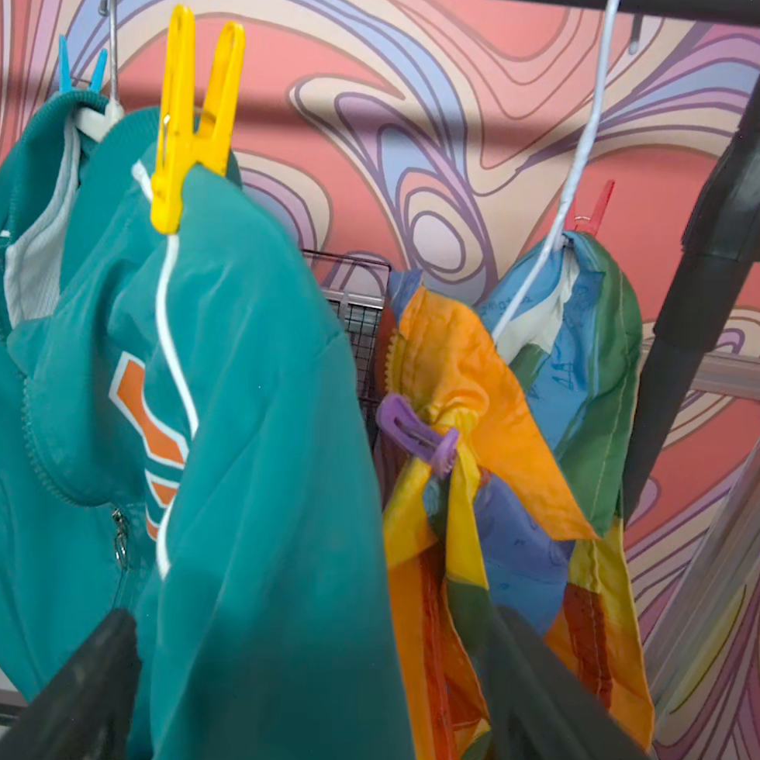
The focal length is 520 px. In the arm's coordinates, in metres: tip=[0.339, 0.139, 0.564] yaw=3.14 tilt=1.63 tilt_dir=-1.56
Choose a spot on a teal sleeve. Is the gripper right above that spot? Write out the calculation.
Teal sleeve: pixel (282, 626)
Where the gripper would land: (302, 688)
Error right in the image ≈ -0.005 m
Error up in the image ≈ 0.006 m
Image right, in the arm's axes = (cos(yaw), sin(yaw)) = (cos(3.14), sin(3.14)) = (-1.000, 0.002)
Image up, in the arm's axes = (-sin(yaw), cos(yaw)) = (-0.002, -1.000)
Move = error right × image right + error up × image up = -0.005 × (-1.000, 0.002) + 0.006 × (-0.002, -1.000) = (0.005, -0.006) m
New position = tip + move = (0.339, 0.139) + (0.005, -0.006) = (0.344, 0.133) m
Distance to move = √(0.005² + (-0.006)²) = 0.008 m
Lined up (within 0.02 m)? 0.008 < 0.02, so yes
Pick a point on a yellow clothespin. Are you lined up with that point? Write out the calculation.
Yellow clothespin: pixel (184, 148)
Where the gripper would land: (302, 688)
Error right in the image ≈ -0.043 m
Error up in the image ≈ 0.085 m
Image right, in the arm's axes = (cos(yaw), sin(yaw)) = (cos(3.14), sin(3.14)) = (-1.000, 0.002)
Image up, in the arm's axes = (-sin(yaw), cos(yaw)) = (-0.002, -1.000)
Move = error right × image right + error up × image up = -0.043 × (-1.000, 0.002) + 0.085 × (-0.002, -1.000) = (0.043, -0.085) m
New position = tip + move = (0.339, 0.139) + (0.043, -0.085) = (0.382, 0.054) m
Distance to move = √(0.043² + (-0.085)²) = 0.095 m
Lined up (within 0.02 m)? 0.095 ≥ 0.02, so no
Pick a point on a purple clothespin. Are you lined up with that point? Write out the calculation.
Purple clothespin: pixel (402, 423)
Where the gripper would land: (302, 688)
Error right in the image ≈ 0.032 m
Error up in the image ≈ 0.084 m
Image right, in the arm's axes = (cos(yaw), sin(yaw)) = (cos(3.14), sin(3.14)) = (-1.000, 0.002)
Image up, in the arm's axes = (-sin(yaw), cos(yaw)) = (-0.002, -1.000)
Move = error right × image right + error up × image up = 0.032 × (-1.000, 0.002) + 0.084 × (-0.002, -1.000) = (-0.032, -0.084) m
New position = tip + move = (0.339, 0.139) + (-0.032, -0.084) = (0.307, 0.055) m
Distance to move = √((-0.032)² + (-0.084)²) = 0.090 m
Lined up (within 0.02 m)? 0.090 ≥ 0.02, so no
